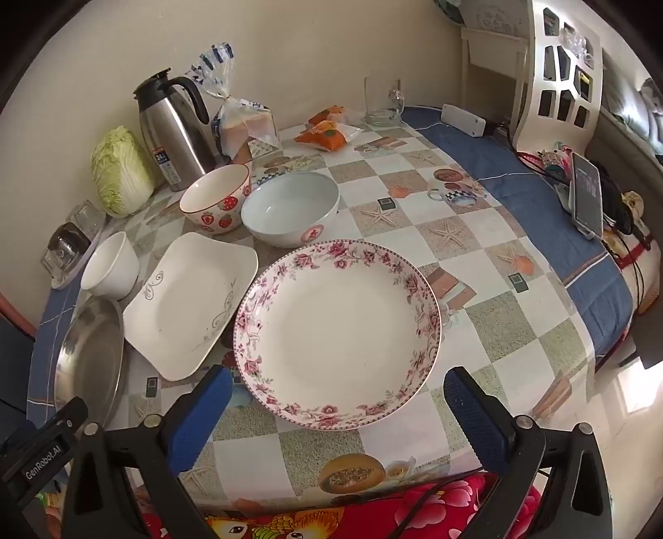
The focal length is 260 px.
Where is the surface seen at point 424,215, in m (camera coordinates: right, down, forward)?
(0.114, -0.100, 0.307)

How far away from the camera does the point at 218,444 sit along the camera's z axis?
0.186 meters

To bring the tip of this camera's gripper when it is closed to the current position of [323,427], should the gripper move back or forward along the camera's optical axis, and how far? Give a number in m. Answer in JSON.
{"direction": "forward", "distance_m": 0.035}

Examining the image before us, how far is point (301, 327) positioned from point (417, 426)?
13.9cm

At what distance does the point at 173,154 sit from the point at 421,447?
24.12 inches

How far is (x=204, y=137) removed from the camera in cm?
43.7

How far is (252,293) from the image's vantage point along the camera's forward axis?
24.1 centimetres

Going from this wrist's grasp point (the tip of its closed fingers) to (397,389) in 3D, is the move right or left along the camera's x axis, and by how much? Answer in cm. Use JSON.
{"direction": "right", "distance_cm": 4.7}

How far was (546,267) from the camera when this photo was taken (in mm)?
240

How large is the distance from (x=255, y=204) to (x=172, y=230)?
0.689 ft

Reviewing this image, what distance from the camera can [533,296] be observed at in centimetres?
22.5

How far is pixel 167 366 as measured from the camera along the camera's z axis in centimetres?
21.3

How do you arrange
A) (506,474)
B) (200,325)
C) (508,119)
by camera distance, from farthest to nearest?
1. (508,119)
2. (200,325)
3. (506,474)

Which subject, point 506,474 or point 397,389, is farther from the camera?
point 397,389

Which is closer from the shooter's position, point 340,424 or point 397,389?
point 340,424

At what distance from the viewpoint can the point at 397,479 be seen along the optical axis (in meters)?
0.160

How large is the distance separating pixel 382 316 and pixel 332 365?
0.212 ft

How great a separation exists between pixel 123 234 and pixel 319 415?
405mm

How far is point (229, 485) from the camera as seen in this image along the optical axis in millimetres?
164

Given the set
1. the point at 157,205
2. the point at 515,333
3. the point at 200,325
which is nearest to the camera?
the point at 515,333

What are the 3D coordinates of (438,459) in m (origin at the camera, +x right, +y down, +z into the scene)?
(0.083, 0.136, 0.163)

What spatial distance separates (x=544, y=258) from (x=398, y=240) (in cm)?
20.3

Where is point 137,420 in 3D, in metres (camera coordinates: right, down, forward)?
(-0.230, 0.148, 0.199)

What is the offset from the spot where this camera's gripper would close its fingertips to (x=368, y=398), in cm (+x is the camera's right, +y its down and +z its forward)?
(2.5, 4.9, 6.2)

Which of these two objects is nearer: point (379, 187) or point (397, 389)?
point (397, 389)

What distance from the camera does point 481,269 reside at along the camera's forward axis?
9.98 inches

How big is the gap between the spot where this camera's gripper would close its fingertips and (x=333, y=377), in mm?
88
